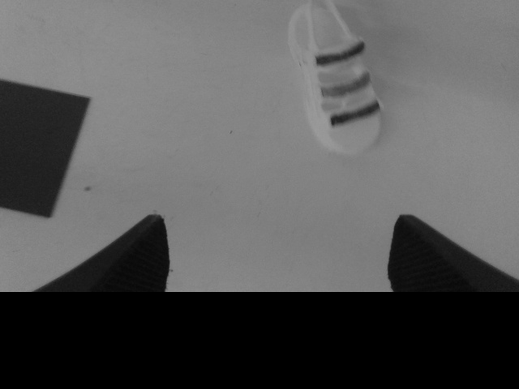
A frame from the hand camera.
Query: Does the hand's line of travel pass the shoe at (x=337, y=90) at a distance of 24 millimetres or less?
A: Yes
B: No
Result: B
